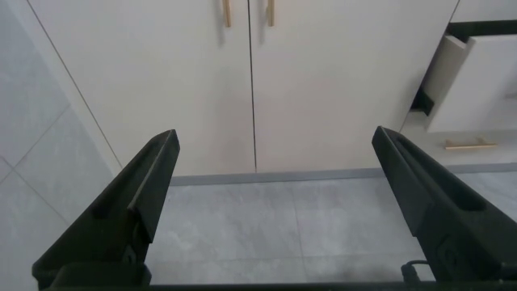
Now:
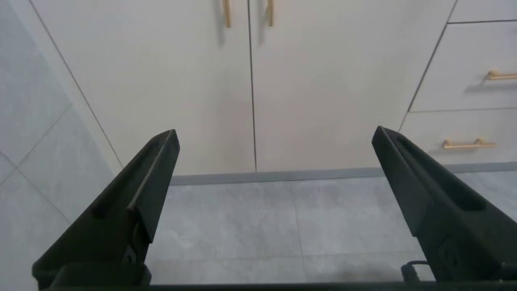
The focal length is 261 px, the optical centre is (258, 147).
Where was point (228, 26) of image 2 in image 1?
[227, 26]
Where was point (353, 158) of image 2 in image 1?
[353, 159]
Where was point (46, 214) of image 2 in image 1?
[44, 216]
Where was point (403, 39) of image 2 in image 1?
[404, 39]
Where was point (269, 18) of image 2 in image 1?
[269, 18]
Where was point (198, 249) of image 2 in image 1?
[197, 250]
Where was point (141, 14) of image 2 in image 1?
[140, 14]
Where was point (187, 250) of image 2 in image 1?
[187, 251]
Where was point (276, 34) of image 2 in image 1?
[276, 34]
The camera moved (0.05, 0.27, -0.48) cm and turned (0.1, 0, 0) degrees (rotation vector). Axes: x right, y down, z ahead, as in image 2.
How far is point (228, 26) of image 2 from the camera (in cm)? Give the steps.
Match in image 1: (227, 26)
Lens distortion: small
Without the rotation = (227, 26) rotated by (-0.1, 0, 0) degrees = (227, 27)
Shift in x = 227 - 228 = -1 px, too small to triangulate
Depth by eye ≈ 49.7 cm
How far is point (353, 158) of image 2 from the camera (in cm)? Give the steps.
Match in image 1: (353, 159)
Lens distortion: small
Without the rotation = (353, 159) rotated by (-0.1, 0, 0) degrees = (353, 159)
Shift in y = 159 - 158 = 1 px, too small to triangulate
Depth by eye ≈ 80.5 cm
